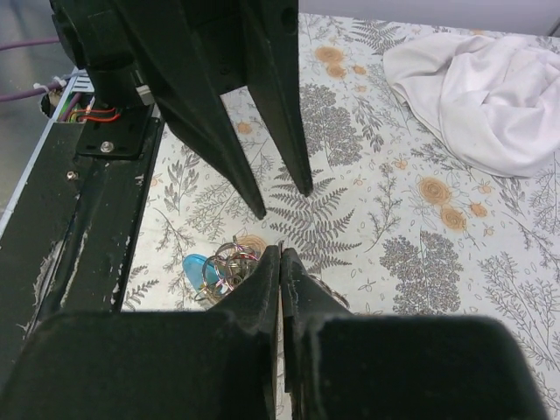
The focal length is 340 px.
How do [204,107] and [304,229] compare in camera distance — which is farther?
[304,229]

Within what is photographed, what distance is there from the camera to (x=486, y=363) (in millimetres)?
31

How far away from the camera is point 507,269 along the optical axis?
364mm

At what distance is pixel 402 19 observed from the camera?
646 mm

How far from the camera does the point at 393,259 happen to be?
1.174ft

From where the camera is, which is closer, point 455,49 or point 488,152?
point 488,152

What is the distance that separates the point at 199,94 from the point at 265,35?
3.7cm

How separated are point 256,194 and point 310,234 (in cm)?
20.7

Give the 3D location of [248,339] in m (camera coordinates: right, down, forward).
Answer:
(-0.004, 0.016, 0.043)

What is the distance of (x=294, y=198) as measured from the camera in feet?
1.27

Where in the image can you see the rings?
[226,267]

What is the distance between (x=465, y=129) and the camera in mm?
435

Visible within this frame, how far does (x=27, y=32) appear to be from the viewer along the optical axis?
19.42 inches

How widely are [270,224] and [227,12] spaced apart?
0.779 feet

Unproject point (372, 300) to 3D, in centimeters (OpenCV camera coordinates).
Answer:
(8.7, 8.4, 33.3)

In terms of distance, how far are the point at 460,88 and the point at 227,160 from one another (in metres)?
0.45

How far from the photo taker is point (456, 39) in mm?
505

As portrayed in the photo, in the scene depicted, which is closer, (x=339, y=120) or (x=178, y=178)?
(x=178, y=178)
